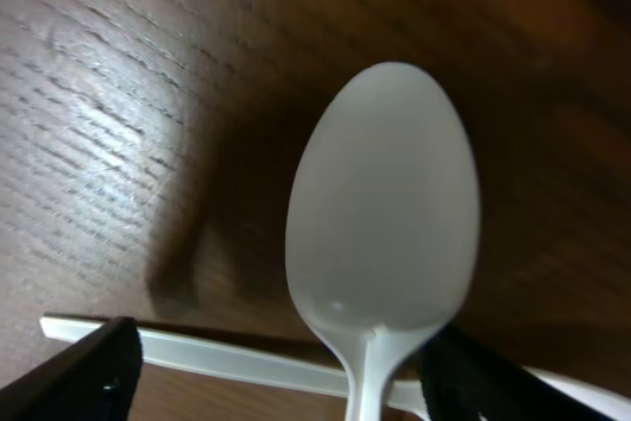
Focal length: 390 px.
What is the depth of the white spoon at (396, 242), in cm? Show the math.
Real size ≈ 3.6 cm
Opposite edges: (286, 242), (475, 242)
Size in the image = 475 - 286 = 189 px
Depth = focal length * real size / size in the image = 390 * 3.6 / 189 = 7.4 cm
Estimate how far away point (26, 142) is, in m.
0.080
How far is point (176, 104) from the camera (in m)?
0.074
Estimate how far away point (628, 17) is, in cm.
6.0
